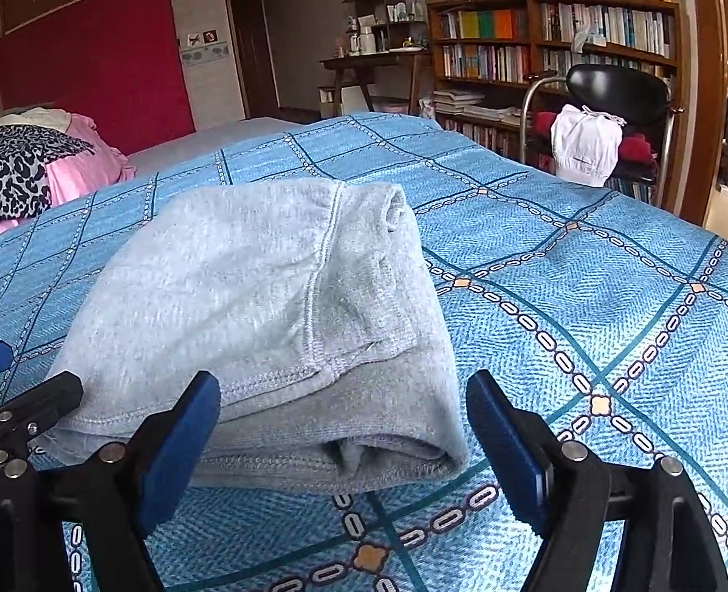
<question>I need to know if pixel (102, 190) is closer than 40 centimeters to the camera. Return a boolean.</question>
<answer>False</answer>
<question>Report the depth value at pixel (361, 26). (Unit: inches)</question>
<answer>About 99.7 inches</answer>
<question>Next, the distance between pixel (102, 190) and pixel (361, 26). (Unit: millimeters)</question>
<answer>About 2892 millimeters</answer>
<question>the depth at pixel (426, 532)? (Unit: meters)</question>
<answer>About 0.117 meters</answer>
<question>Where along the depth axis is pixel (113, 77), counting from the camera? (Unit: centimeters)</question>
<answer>About 226.5 centimeters</answer>
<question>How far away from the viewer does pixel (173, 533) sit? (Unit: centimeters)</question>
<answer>About 11.9 centimeters</answer>
